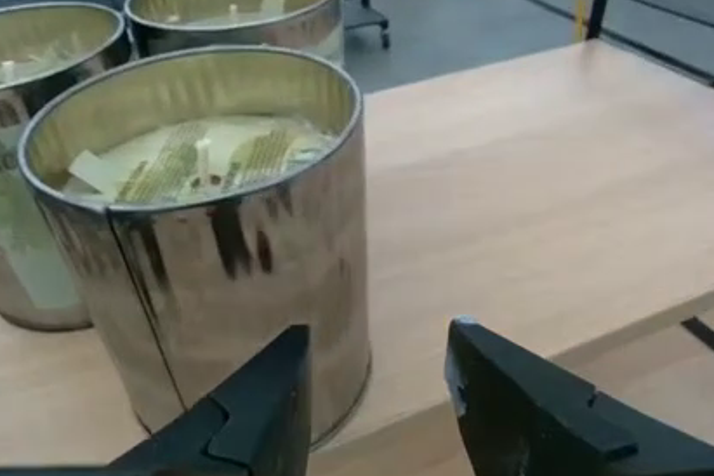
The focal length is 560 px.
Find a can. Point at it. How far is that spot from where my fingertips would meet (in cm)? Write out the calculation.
Where the fingertips would meet: at (374, 342), depth ≈ 11.0 cm
Can: at (231, 264), depth ≈ 11.7 cm
Ahead = object depth − fingertip depth = 11.7 − 11.0 = 0.7 cm
Right of the fingertips ≈ -2.9 cm
Down from the fingertips ≈ -1.5 cm
Straight-line distance = √(ahead² + right² + down²) = √(0.7² + (-2.9)² + (-1.5)²) = 3.3 cm
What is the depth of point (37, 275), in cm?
18.4
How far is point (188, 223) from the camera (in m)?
0.11
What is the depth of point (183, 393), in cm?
14.0
